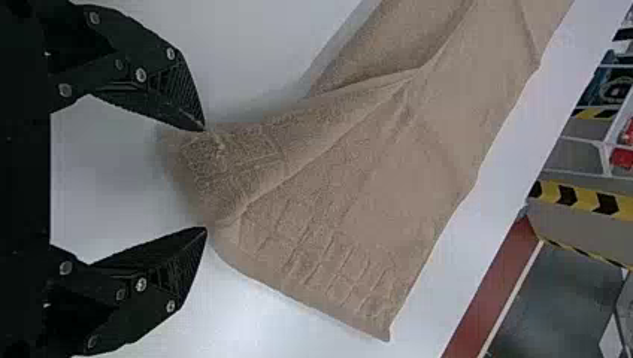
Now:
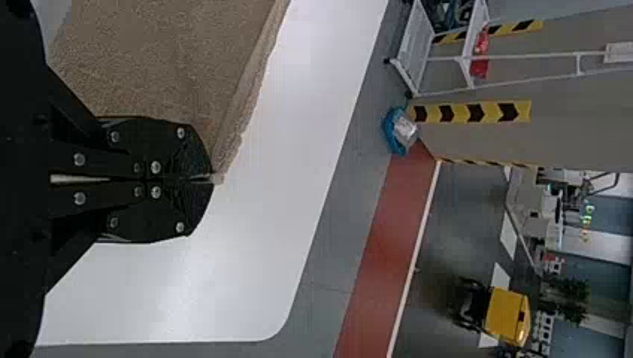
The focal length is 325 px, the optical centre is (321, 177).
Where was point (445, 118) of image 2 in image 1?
[564, 201]
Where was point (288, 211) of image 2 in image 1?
[429, 330]
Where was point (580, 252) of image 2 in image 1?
out of view
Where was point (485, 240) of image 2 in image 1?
[579, 342]
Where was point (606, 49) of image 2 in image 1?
out of view
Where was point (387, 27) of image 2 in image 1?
hidden
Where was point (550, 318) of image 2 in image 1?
out of view
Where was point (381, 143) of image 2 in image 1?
hidden
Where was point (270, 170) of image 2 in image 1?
[425, 292]
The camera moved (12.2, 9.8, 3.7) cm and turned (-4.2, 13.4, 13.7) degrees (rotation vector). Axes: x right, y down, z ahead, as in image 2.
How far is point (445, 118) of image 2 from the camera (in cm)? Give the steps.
Match in image 1: (564, 201)
Lens distortion: small
Corrected for the turn = (564, 201) rotated by (4.2, -13.4, -13.7) degrees = (459, 133)
Parallax in y = 133 - 118 = 15 px
Pixels from centre = 133 - 177 = -44 px
Depth = (focal length · move down - pixels from centre · move ahead) / parallax = (325 · 9.8 - (-44) · 3.7) / 15 = (3185 - (-162.8)) / 15 = 3347.8 / 15 = 223.2 cm
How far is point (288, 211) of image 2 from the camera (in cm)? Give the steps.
Match in image 1: (429, 330)
Lens distortion: small
Corrected for the turn = (429, 330) rotated by (4.2, -13.4, -13.7) degrees = (375, 276)
Parallax in x = 375 - 288 = 87 px
Pixels from centre = 375 - 321 = 54 px
Depth = (focal length · move right - pixels from centre · move ahead) / parallax = (325 · 12.2 - 54 · 3.7) / 87 = (3965 - 199.8) / 87 = 3765.2 / 87 = 43.3 cm
